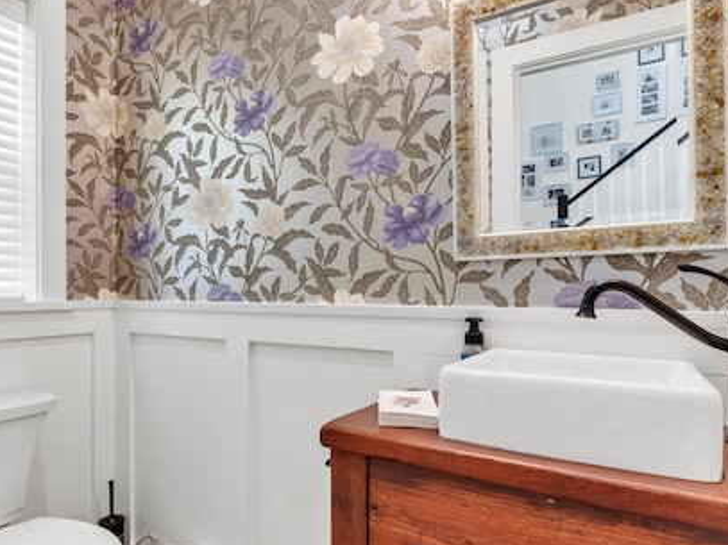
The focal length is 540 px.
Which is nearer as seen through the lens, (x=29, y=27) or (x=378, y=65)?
(x=378, y=65)

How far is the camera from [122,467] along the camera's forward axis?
1890mm

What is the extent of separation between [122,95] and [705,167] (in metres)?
1.81

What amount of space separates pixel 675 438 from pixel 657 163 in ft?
1.93

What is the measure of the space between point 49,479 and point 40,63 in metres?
1.37

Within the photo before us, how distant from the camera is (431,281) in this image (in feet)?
4.48

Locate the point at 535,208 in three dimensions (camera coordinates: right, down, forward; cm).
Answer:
(37, -14, 125)

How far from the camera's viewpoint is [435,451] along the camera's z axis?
868mm

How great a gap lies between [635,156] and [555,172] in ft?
0.50

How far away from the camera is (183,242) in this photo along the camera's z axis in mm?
1769

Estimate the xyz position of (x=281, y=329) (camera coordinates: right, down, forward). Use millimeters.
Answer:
(-242, 164, 1553)

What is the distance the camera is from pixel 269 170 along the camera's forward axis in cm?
159

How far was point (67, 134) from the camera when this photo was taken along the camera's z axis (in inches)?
69.6

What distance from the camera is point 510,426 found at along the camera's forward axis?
2.85 feet

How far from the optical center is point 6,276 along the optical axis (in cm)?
166

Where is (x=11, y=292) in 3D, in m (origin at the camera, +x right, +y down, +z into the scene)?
(-1.15, 0.06, 1.66)

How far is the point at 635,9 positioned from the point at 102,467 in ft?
6.73

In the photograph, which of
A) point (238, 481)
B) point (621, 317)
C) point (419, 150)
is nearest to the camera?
point (621, 317)

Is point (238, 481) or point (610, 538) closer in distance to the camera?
point (610, 538)

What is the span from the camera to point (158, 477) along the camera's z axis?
1818mm

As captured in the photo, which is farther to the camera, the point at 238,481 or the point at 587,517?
the point at 238,481

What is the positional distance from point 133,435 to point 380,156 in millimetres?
1317

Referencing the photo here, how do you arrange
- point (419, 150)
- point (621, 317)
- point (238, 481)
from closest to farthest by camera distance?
point (621, 317), point (419, 150), point (238, 481)
